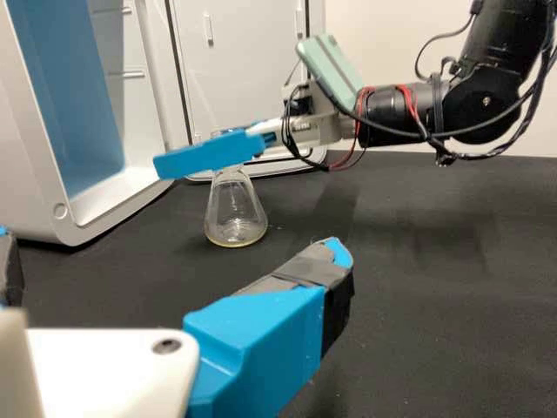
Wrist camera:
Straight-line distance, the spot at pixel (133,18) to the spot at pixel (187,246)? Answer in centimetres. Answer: 35.2 cm
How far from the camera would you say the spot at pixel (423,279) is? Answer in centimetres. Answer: 38.6 cm
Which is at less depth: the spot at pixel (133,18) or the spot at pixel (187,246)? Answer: the spot at pixel (187,246)
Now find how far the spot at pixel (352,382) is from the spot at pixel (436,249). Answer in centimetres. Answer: 21.4 cm
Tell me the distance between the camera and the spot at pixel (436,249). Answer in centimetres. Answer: 43.5 cm
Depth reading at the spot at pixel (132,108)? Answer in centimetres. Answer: 63.2 cm
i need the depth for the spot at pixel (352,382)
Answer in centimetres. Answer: 27.9 cm
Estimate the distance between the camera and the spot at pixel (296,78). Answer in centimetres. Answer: 63.6 cm
